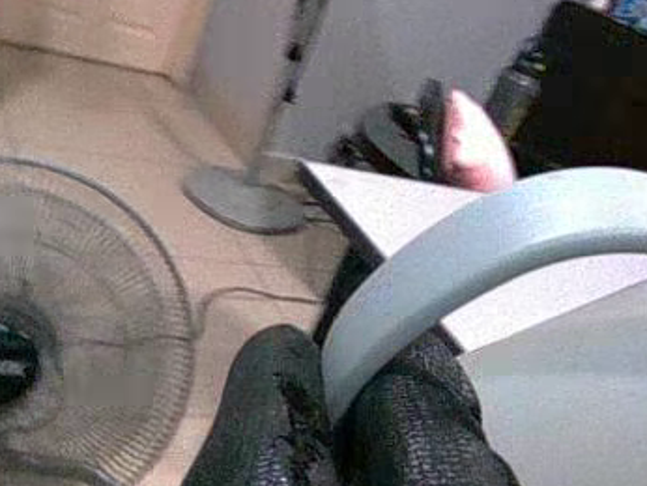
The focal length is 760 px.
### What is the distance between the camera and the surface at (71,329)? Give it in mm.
848 millimetres

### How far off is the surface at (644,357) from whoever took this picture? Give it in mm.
105 millimetres

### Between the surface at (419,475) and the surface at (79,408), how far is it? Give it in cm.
86.4 centimetres

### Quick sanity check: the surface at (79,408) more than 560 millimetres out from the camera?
yes

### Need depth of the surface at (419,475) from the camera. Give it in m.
0.063 metres

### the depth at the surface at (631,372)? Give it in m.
0.105 metres

